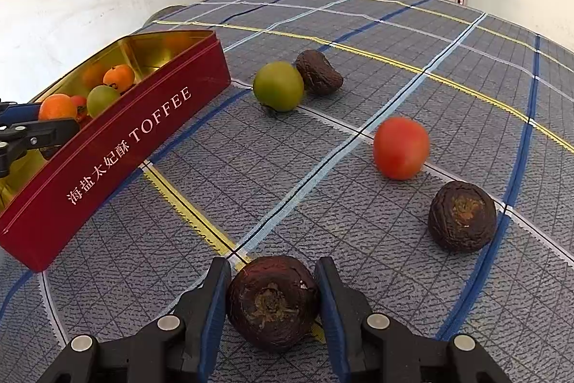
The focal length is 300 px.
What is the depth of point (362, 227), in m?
0.140
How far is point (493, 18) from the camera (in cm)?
32.8
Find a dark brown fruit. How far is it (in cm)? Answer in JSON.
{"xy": [272, 299], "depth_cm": 9.9}
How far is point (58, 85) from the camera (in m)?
0.255
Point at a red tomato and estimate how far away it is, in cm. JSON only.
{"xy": [400, 144], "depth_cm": 14.0}
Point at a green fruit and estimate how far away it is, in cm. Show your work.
Position in the image: (278, 85)
Endpoints: (255, 74), (302, 95)
Size in the image = √((302 − 255)² + (95 − 74)²) = 51 px
Actual size ≈ 3.5 cm
Depth = focal length × actual size / size in the image = 300 × 3.5 / 51 = 20.6 cm
